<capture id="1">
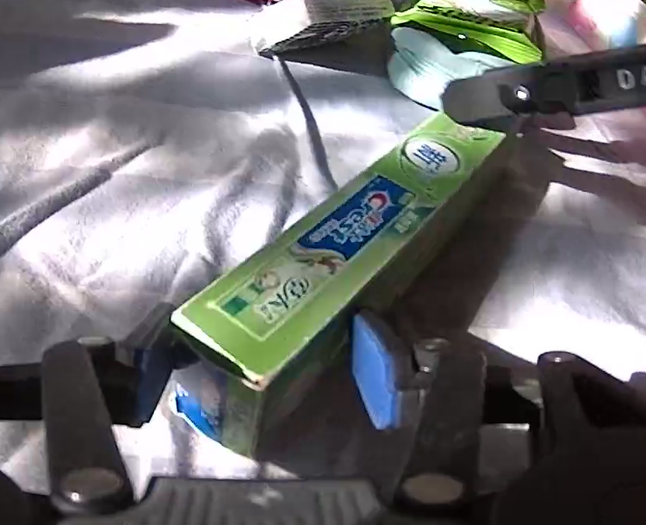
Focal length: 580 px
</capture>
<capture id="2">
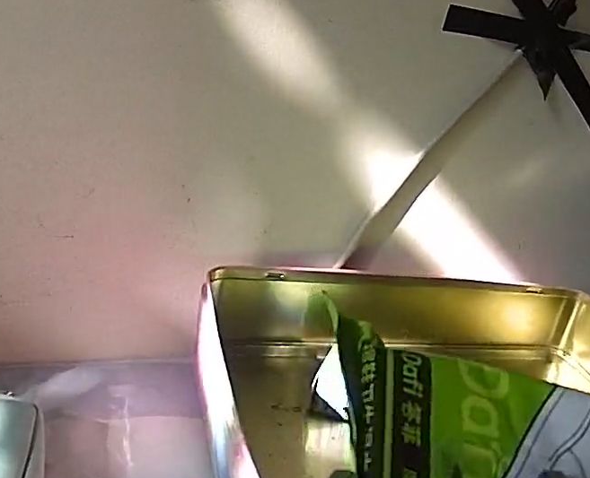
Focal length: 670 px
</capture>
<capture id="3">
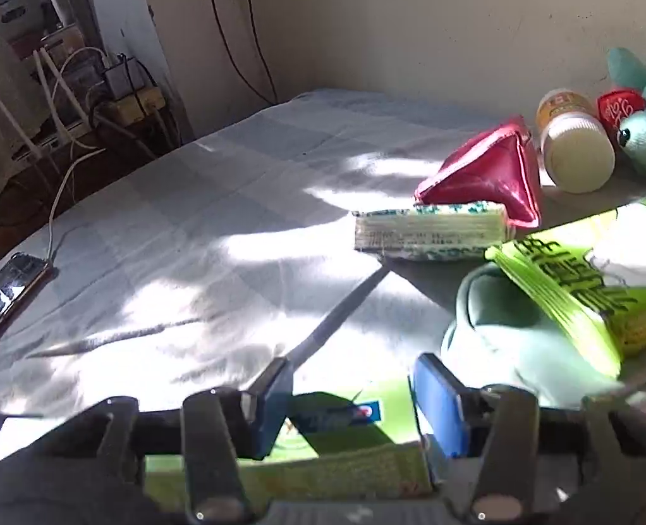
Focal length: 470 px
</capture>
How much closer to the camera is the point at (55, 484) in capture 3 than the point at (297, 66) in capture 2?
0.346 meters.

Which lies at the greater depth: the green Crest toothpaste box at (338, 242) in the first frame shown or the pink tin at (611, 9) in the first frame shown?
The pink tin.

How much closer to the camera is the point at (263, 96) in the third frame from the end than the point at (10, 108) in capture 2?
0.063 meters.

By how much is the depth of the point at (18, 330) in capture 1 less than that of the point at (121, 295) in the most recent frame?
0.159 meters.

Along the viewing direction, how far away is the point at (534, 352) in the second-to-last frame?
0.521 meters.

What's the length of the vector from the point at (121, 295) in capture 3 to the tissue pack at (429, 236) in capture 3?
0.229 meters.

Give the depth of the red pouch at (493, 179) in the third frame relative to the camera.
0.238 meters.

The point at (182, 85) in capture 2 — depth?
0.386 meters.

